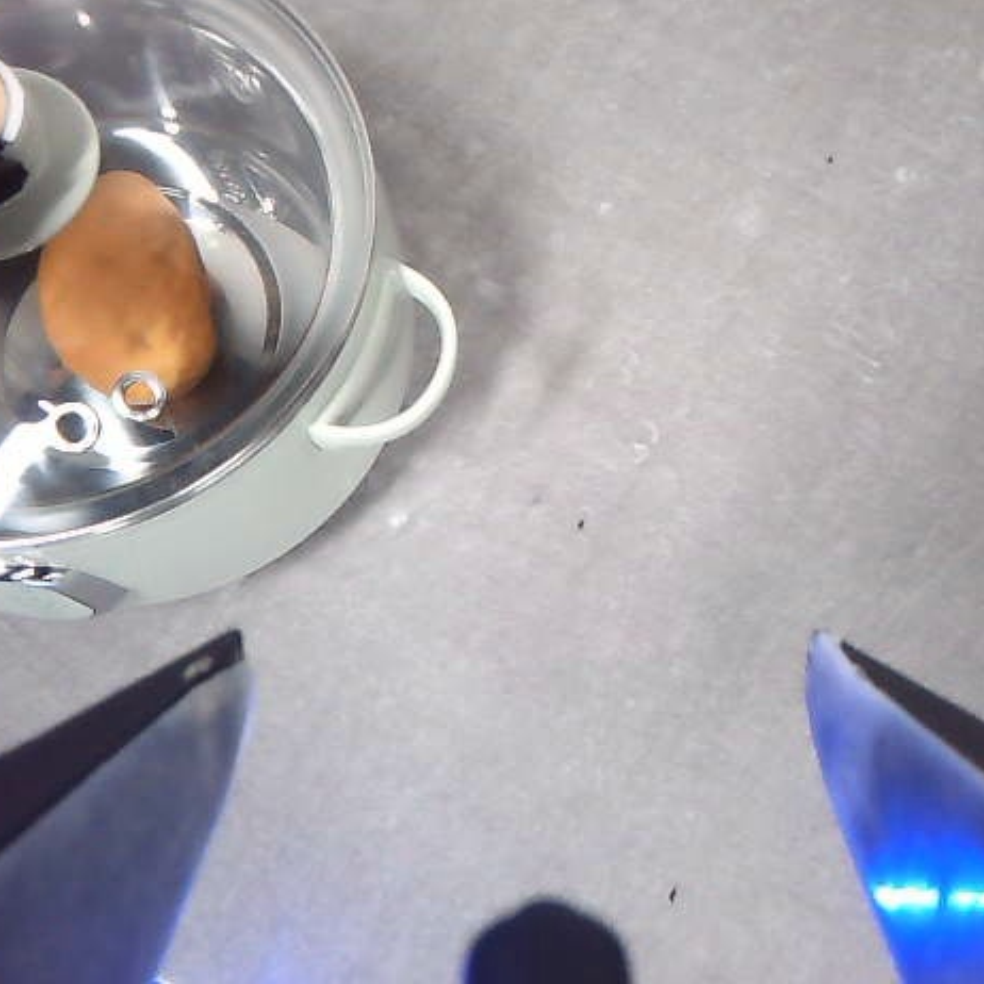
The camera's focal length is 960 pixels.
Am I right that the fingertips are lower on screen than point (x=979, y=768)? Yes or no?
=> no
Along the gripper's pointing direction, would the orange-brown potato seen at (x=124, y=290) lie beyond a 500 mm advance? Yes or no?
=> no
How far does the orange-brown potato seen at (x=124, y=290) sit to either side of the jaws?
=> 153 mm to the left
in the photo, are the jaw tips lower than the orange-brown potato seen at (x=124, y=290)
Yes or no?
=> yes
